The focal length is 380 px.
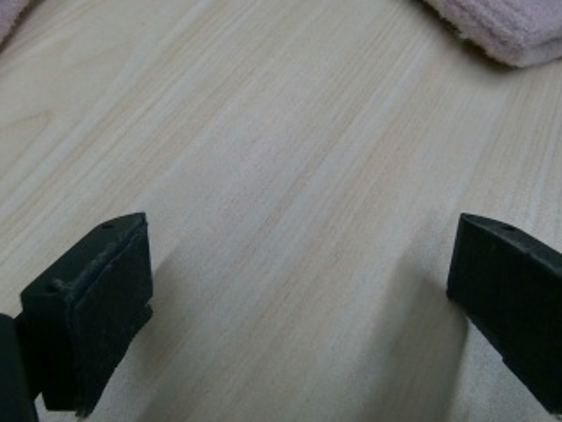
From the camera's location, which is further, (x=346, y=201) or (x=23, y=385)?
(x=346, y=201)

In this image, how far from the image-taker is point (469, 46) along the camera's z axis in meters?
0.15

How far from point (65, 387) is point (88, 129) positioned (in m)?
0.09

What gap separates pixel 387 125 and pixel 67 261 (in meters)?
0.10

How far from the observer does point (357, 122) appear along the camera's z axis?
5.09 inches

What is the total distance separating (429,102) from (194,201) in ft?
0.29

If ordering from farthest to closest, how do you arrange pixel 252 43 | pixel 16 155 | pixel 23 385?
pixel 252 43 > pixel 16 155 > pixel 23 385

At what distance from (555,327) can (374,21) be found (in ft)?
0.43

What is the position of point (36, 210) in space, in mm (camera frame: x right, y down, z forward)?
(-73, 0, 111)

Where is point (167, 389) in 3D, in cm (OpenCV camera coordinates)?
(-2.7, 4.3, 9.1)

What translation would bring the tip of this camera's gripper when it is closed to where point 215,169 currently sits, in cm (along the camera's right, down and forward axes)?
(-2.6, -2.0, 0.5)

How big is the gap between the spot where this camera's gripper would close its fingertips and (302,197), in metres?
0.01

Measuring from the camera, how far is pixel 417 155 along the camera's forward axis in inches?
4.88

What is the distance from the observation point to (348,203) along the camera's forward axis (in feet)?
0.38

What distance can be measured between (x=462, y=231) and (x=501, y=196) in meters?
0.04

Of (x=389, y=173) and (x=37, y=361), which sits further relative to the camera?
(x=389, y=173)

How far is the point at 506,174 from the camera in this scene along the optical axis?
12.1 centimetres

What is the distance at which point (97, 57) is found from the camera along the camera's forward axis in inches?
5.53

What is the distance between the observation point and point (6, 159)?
0.12 meters

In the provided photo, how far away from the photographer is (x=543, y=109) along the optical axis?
134 millimetres

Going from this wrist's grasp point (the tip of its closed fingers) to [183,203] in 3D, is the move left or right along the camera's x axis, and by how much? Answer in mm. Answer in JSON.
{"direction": "left", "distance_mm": 35}

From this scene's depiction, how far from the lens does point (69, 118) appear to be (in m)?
0.13

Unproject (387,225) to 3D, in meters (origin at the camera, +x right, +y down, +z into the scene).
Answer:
(0.031, 0.004, 0.112)

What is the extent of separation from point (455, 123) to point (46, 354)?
0.428ft

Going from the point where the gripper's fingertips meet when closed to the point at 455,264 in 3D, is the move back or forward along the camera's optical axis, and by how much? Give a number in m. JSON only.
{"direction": "back", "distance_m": 0.023}

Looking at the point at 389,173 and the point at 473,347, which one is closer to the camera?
the point at 473,347

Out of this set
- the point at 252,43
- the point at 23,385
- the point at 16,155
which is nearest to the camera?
the point at 23,385
